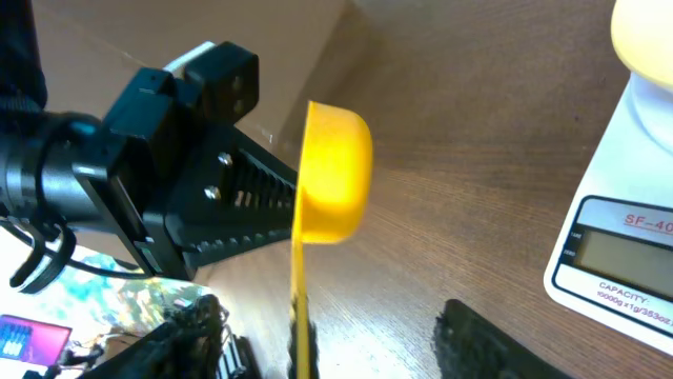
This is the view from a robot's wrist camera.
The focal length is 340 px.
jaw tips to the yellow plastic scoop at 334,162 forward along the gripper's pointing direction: 0.053 meters
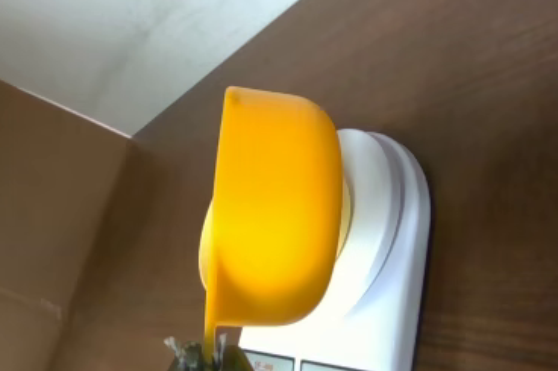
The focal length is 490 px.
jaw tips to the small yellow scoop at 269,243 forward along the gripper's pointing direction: 0.017 meters
